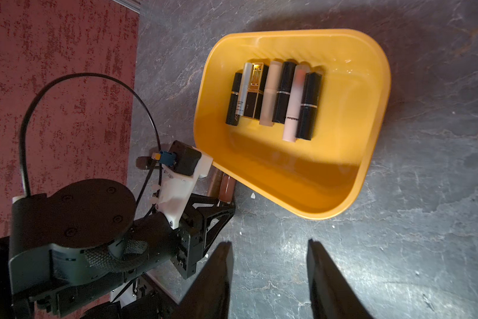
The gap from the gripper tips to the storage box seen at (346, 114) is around 18.4 centimeters.
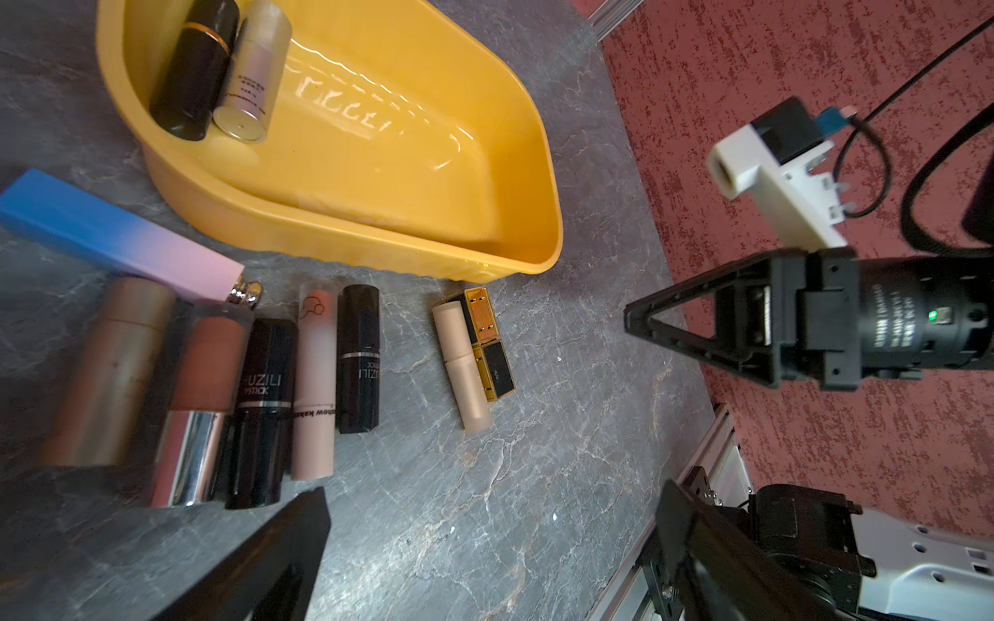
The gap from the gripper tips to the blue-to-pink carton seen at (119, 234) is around 17.0 centimeters.
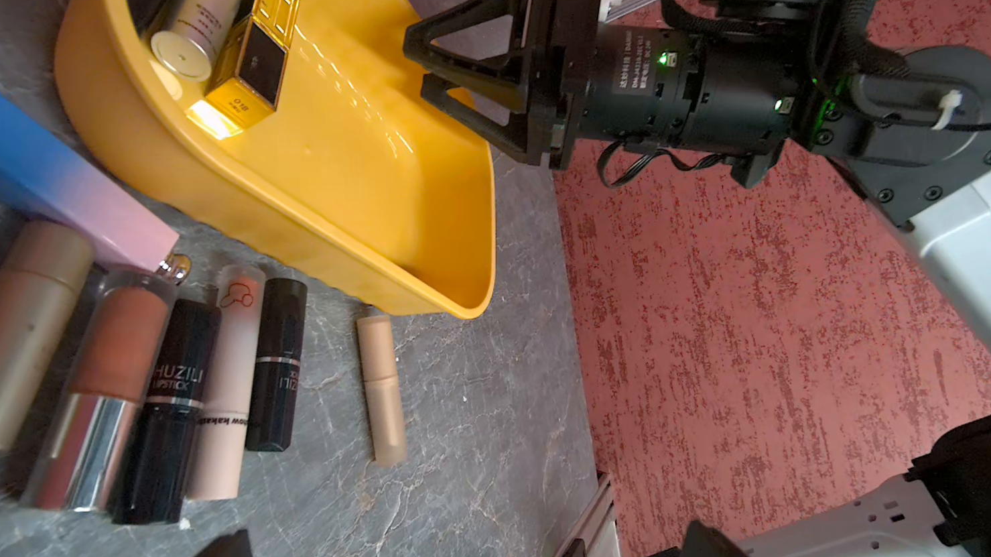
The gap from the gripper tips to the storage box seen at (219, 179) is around 13.6 centimeters.
